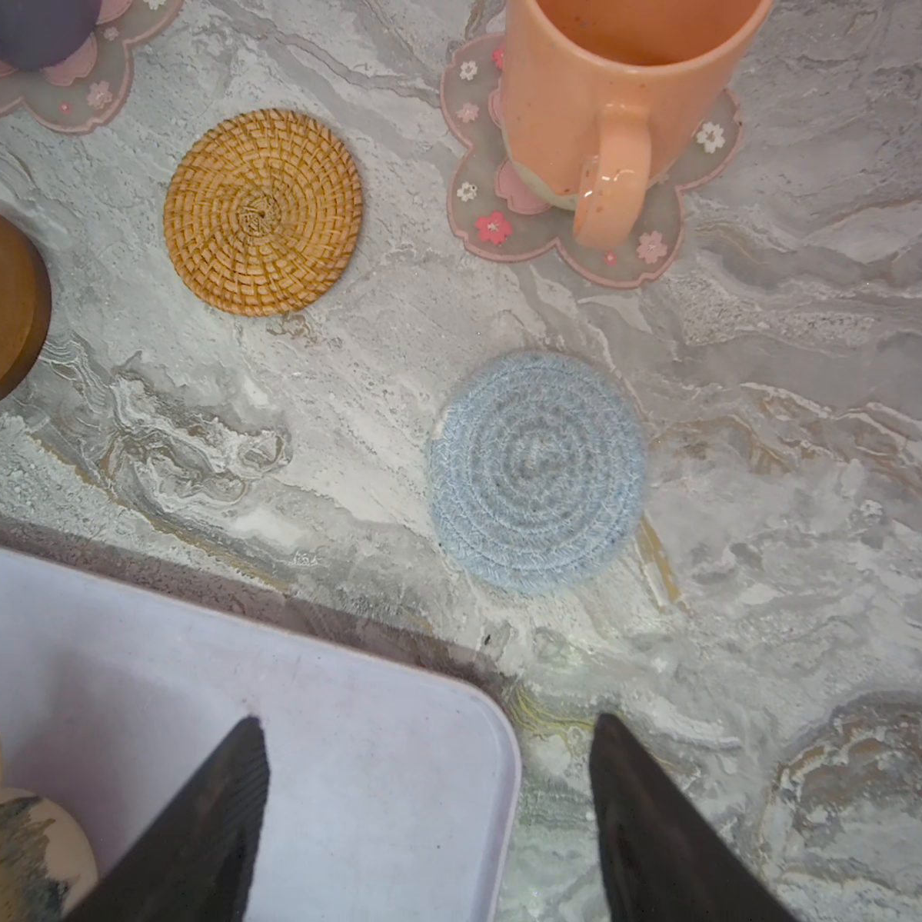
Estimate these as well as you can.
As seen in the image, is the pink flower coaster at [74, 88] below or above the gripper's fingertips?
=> The pink flower coaster at [74, 88] appears above the gripper's fingertips in the image.
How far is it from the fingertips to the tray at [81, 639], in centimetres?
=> About 23.6 cm.
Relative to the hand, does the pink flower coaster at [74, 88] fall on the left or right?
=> From what I can see, left.
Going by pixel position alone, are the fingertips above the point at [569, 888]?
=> Yes.
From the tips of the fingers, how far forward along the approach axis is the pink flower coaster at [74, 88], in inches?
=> It's 11.2 in.
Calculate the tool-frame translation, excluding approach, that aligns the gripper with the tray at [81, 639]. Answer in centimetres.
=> Shift 16.9 cm to the left and 10.4 cm down.
